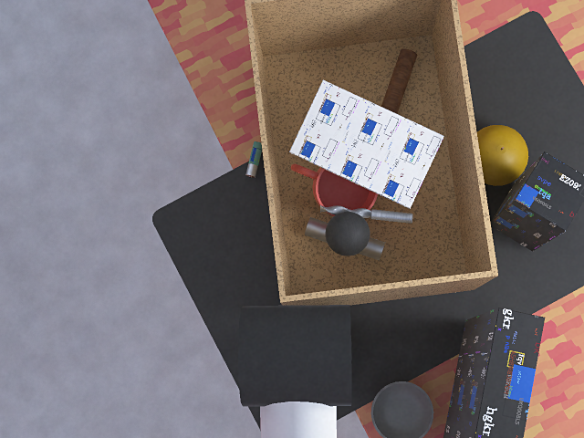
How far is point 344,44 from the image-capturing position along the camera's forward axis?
1476 millimetres

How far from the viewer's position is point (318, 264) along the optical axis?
1439 mm

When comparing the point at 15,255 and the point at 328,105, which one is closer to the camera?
the point at 328,105

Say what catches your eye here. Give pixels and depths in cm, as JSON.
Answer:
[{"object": "battery", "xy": [254, 160], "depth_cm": 145.3}, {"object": "box", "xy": [366, 144], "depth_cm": 127.2}]

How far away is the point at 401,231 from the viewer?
1.441 m

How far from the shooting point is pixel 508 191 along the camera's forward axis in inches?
56.90

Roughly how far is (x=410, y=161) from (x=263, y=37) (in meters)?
0.291

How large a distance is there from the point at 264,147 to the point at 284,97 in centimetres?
24.9

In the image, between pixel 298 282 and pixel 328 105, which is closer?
pixel 328 105

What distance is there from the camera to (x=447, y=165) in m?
1.451

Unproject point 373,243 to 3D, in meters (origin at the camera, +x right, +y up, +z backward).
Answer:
(0.113, -0.033, -1.415)

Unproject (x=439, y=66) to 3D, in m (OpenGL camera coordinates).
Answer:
(0.208, 0.215, -1.441)

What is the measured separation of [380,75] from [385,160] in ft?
0.801

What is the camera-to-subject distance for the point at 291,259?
144.2cm

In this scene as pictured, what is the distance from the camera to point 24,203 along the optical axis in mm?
2137

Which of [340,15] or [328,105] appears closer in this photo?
[328,105]

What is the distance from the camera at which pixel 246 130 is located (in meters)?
1.476

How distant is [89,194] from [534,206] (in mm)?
1152
